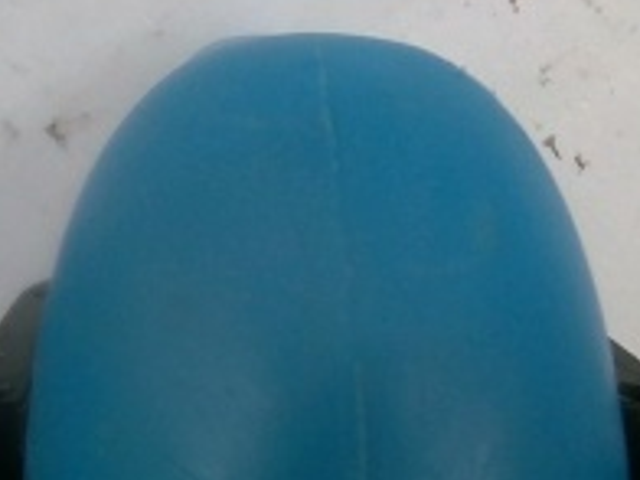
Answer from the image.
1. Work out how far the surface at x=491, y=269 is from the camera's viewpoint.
0.080 meters
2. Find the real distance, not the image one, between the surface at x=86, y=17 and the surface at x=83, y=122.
0.029 meters
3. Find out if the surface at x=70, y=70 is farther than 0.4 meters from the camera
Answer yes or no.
no
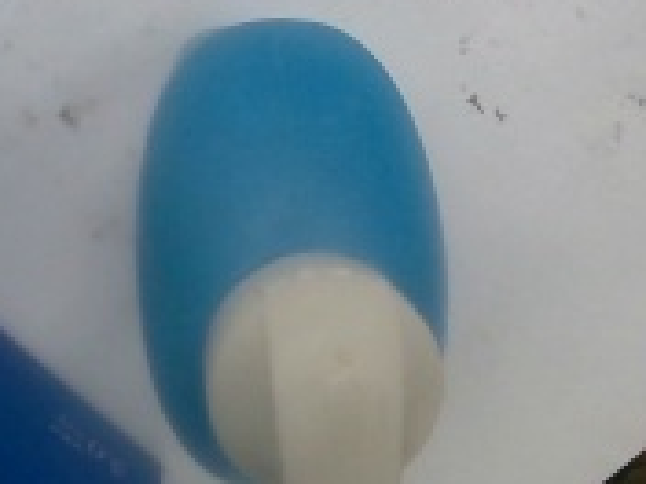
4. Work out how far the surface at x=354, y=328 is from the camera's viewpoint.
0.102 meters
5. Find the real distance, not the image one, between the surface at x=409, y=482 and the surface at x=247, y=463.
0.242 meters
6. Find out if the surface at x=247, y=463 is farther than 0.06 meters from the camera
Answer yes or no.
yes
